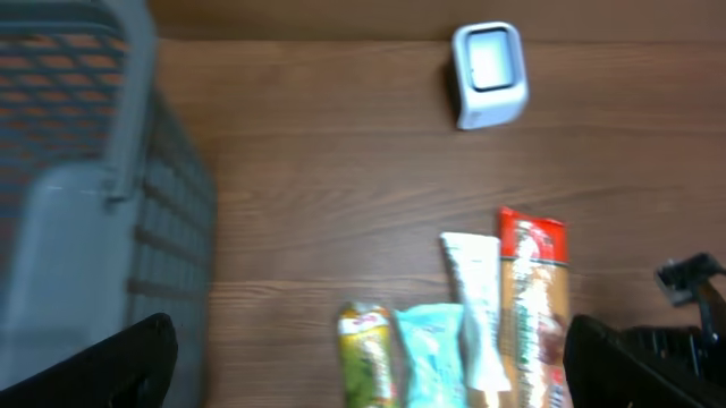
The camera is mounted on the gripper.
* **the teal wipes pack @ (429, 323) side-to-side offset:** Right by 3 in
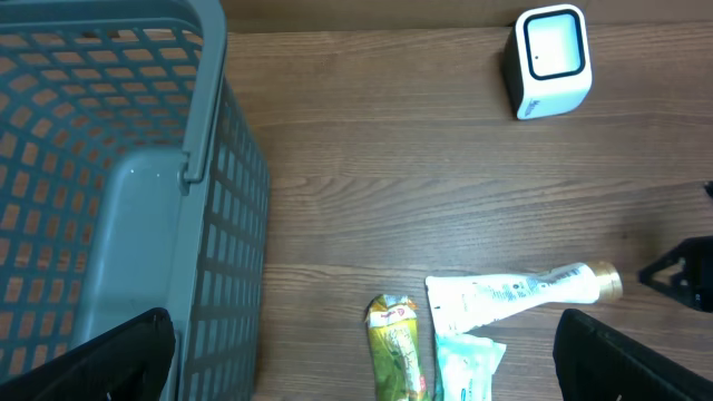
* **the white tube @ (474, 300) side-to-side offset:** Right by 6 in
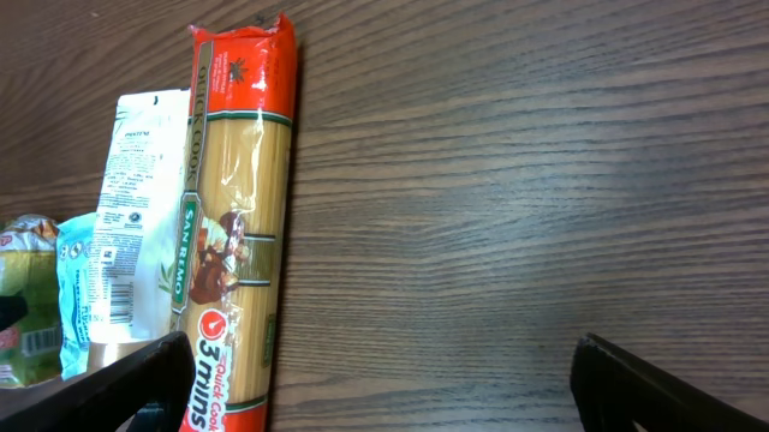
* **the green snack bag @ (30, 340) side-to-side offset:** Left by 11 in
